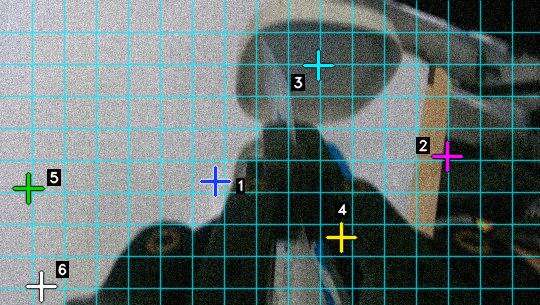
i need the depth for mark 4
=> About 7.4 cm.
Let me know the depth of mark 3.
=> About 13.5 cm.
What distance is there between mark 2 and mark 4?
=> About 34.7 cm.
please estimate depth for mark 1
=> About 25.8 cm.
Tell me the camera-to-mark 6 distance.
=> About 20.8 cm.
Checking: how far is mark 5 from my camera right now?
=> About 22.9 cm.
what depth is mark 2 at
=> About 35.2 cm.
